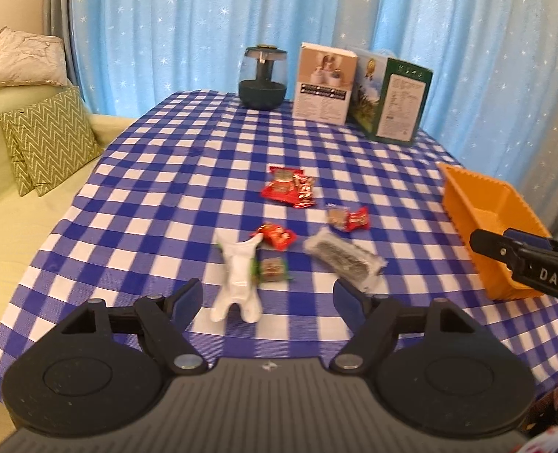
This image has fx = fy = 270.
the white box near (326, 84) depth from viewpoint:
56.9 centimetres
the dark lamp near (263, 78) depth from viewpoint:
61.9 centimetres
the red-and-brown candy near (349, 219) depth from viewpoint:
33.5 centimetres
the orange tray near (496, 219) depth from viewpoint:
42.2 centimetres
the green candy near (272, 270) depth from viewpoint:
26.4 centimetres
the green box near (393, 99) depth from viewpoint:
51.2 centimetres
